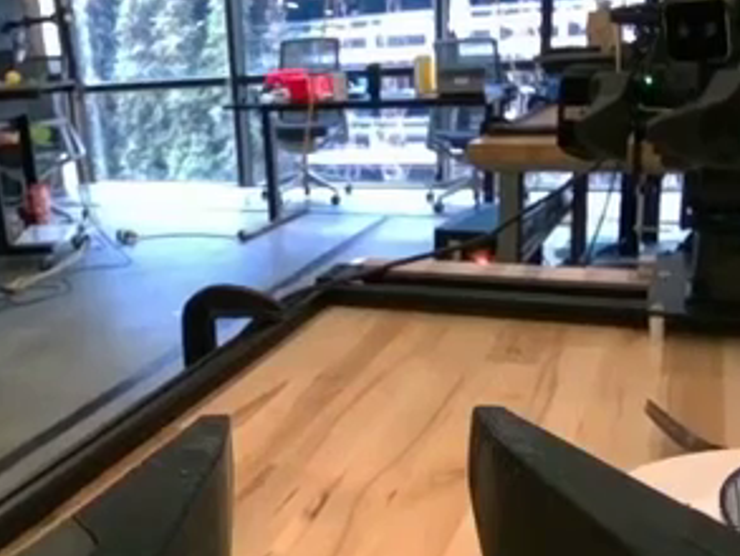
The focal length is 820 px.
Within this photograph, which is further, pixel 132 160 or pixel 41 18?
pixel 132 160

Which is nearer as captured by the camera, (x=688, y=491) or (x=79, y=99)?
(x=688, y=491)

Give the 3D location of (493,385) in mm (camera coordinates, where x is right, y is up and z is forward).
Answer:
(92, -82, 634)

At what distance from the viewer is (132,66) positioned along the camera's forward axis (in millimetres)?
5062

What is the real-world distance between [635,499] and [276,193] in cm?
480.7

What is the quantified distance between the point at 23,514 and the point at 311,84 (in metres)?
4.223

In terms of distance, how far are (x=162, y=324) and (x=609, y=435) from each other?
292.8 cm

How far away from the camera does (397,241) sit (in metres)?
4.179

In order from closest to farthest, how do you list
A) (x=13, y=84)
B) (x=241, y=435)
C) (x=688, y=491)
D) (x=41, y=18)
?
1. (x=688, y=491)
2. (x=241, y=435)
3. (x=13, y=84)
4. (x=41, y=18)

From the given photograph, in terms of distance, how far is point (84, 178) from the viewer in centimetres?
491.0

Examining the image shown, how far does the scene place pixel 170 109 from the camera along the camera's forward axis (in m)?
5.044

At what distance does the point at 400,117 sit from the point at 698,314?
408.5cm

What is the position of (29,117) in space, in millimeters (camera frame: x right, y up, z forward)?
(-1894, 894, 4372)

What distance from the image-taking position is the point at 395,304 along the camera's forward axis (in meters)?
0.821

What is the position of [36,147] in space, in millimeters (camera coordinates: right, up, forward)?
(-1900, 744, 4488)

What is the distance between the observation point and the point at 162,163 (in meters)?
5.140

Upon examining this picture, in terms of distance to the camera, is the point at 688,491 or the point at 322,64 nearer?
the point at 688,491

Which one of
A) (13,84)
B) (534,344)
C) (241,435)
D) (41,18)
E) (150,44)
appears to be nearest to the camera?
(241,435)

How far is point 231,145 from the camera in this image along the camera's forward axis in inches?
196.86

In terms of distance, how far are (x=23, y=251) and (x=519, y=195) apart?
9.872 feet

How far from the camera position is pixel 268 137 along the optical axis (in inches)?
187.77

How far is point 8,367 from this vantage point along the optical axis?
9.480 feet

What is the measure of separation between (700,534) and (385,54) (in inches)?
182.82
